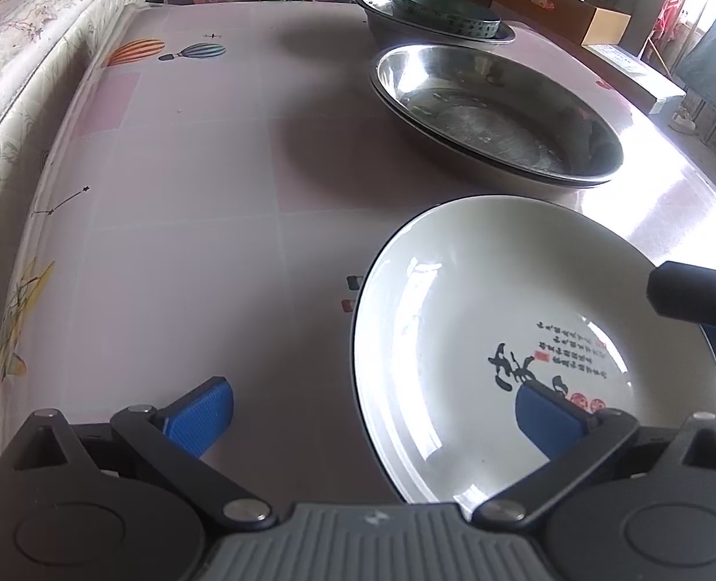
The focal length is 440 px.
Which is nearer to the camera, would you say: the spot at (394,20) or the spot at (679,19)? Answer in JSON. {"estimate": "spot at (394,20)"}
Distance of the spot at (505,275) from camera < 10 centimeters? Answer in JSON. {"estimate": false}
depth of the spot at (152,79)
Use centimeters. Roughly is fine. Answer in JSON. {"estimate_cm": 30}
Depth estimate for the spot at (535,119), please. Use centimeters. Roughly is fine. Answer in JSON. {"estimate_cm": 33}
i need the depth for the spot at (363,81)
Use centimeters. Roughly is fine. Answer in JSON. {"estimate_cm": 33}
